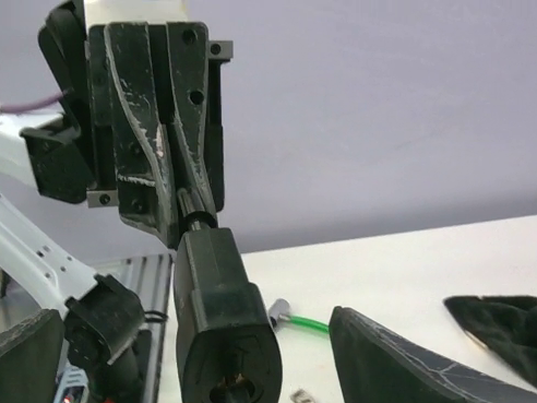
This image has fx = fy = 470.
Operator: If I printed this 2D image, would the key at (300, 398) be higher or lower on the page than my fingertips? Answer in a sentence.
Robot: In the 2D image, the key at (300, 398) appears lower than the fingertips.
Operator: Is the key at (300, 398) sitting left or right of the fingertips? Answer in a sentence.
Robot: Horizontally, the key at (300, 398) is offset from the gripper to the right.
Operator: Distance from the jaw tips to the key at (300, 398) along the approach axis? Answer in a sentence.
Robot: The axial distance from the jaws to the key at (300, 398) is 5.4 inches.
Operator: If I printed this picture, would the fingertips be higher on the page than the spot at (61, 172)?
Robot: No.
